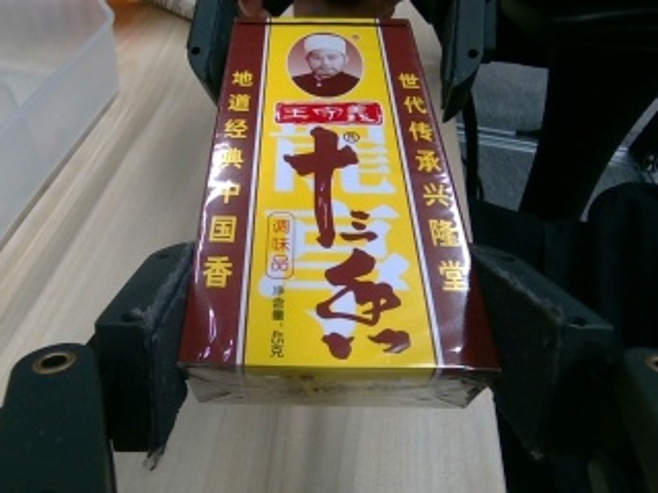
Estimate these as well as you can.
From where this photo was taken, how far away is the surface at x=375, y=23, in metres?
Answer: 0.149m.
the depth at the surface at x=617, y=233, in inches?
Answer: 12.3in.
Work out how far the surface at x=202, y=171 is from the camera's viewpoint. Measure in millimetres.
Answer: 252mm.
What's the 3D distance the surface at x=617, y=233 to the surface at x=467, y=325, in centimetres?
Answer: 28.2cm.
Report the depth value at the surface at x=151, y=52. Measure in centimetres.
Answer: 32.6cm.
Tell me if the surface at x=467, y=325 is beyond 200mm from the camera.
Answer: No.
